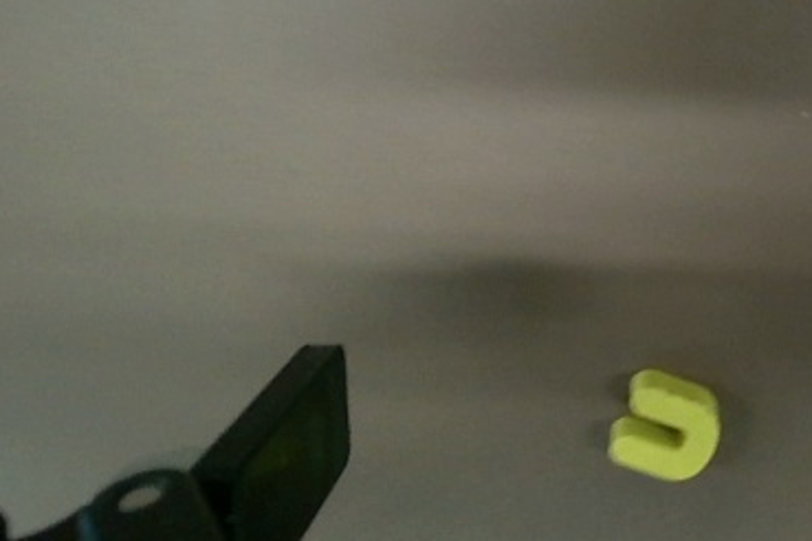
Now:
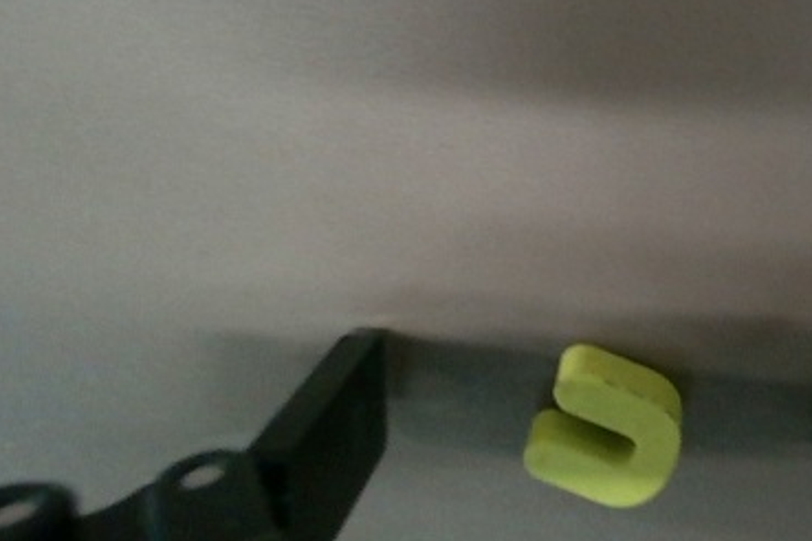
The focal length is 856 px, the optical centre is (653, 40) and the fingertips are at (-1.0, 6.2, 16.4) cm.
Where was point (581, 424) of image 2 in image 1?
[649, 424]
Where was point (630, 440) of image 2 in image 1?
[683, 433]
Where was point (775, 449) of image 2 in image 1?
[782, 432]
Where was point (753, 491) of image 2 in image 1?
[768, 463]
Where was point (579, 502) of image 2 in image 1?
[646, 478]
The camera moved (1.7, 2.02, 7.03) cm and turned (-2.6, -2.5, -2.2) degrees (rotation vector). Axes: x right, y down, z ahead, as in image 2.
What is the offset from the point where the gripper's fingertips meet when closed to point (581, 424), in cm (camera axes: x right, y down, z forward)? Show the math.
Same point in image 1: (649, 424)
Lens distortion: small
Corrected for the turn = (649, 424) rotated by (2.6, 2.5, 2.2) degrees = (672, 379)
Parallax in x = 672 - 581 = 91 px
Pixels from centre = 672 - 653 = 19 px
Depth = (focal length * move right - pixels from centre * move ahead) / parallax = (856 * 1.7 - 19 * 7.03) / 91 = (1455.2 - 133.57) / 91 = 1321.63 / 91 = 14.5 cm
Right of the camera = (x - centre x) * depth / focal length = (581 - 653) * 14.5 / 856 = -1.2 cm
Down from the camera = (y - centre y) * depth / focal length = (424 - 40) * 14.5 / 856 = 6.5 cm
From the fingertips = (right, down, depth) - fingertips = (-1.2, 6.5, 14.5) - (-1.0, 6.2, 16.4) = (-0.2, 0.3, -1.9) cm
Between the fingers? yes
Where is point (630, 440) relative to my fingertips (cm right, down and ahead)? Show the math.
Same point in image 1: (683, 433)
Lens distortion: small
Corrected for the turn = (683, 433) rotated by (2.6, 2.5, 2.2) degrees = (705, 389)
Parallax in x = 705 - 630 = 75 px
Pixels from centre = 705 - 653 = 52 px
Depth = (focal length * move right - pixels from centre * move ahead) / parallax = (856 * 1.7 - 52 * 7.03) / 75 = (1455.2 - 365.56) / 75 = 1089.64 / 75 = 14.5 cm
Right of the camera = (x - centre x) * depth / focal length = (630 - 653) * 14.5 / 856 = -0.4 cm
Down from the camera = (y - centre y) * depth / focal length = (440 - 40) * 14.5 / 856 = 6.8 cm
From the fingertips = (right, down, depth) - fingertips = (-0.4, 6.8, 14.5) - (-1.0, 6.2, 16.4) = (0.6, 0.6, -1.9) cm
Between the fingers? yes
